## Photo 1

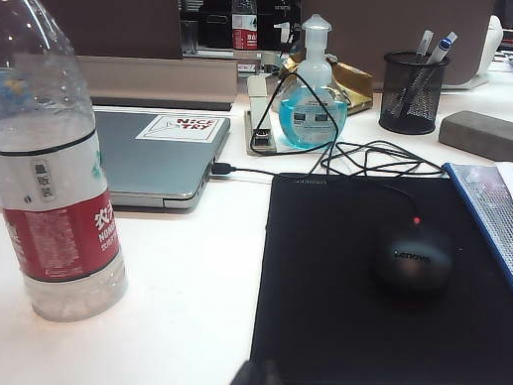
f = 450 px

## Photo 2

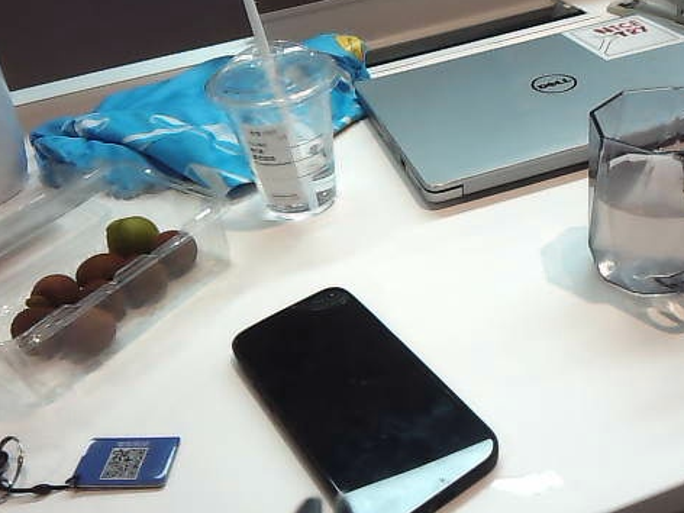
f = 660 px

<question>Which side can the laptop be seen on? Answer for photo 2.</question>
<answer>Right</answer>
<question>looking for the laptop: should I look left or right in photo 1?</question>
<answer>Left</answer>
